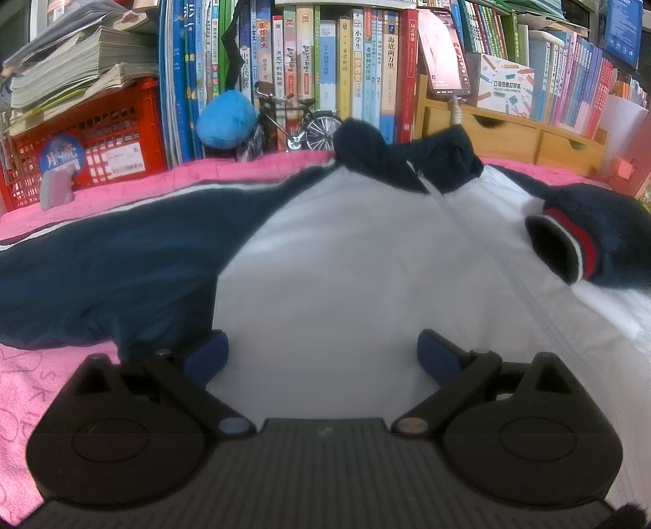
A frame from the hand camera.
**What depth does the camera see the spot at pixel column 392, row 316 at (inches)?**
The distance from the camera to the spot at pixel column 392, row 316 is 6.1 in.

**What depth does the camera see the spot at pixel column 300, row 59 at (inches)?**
The distance from the camera to the spot at pixel column 300, row 59 is 13.7 in.

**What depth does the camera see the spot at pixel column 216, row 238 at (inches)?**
The distance from the camera to the spot at pixel column 216, row 238 is 8.2 in.

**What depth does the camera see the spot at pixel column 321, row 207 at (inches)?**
The distance from the camera to the spot at pixel column 321, row 207 is 9.7 in.

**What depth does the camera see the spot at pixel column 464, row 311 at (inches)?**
The distance from the camera to the spot at pixel column 464, row 311 is 6.3 in.

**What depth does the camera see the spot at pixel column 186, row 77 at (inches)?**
The distance from the camera to the spot at pixel column 186, row 77 is 12.1 in.

